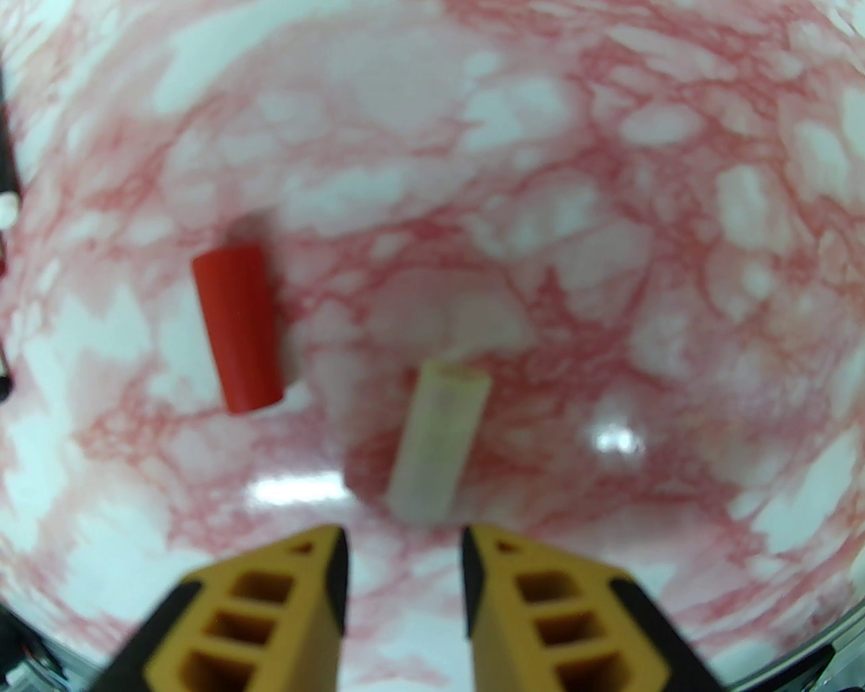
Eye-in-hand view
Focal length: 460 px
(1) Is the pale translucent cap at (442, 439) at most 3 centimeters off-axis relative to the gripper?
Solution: Yes.
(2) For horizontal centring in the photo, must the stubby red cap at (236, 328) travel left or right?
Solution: Right.
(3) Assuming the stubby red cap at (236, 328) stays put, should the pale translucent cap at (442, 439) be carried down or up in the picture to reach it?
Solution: Up.
